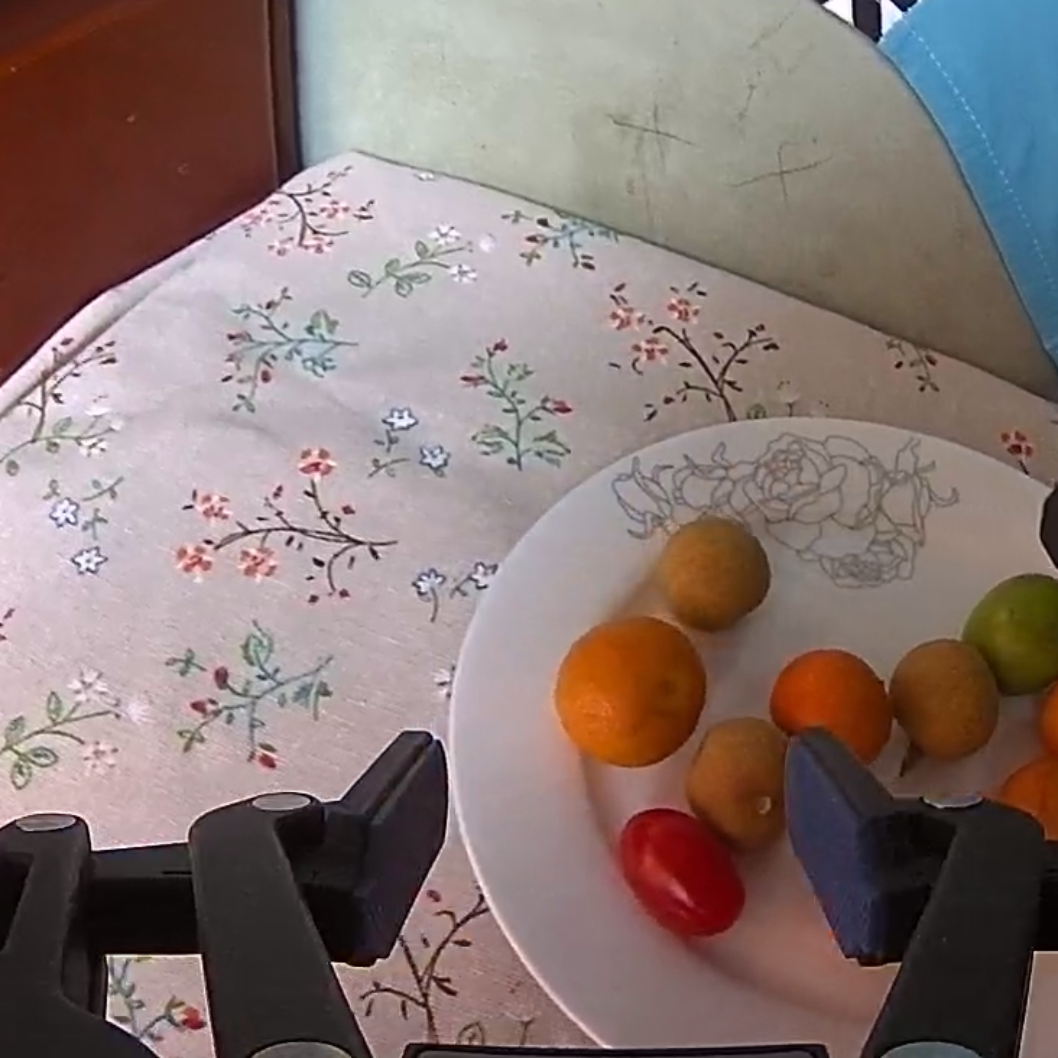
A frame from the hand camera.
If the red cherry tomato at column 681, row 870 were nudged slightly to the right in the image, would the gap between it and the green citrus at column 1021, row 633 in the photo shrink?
Yes.
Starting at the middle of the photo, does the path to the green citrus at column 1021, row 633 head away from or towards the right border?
Towards.
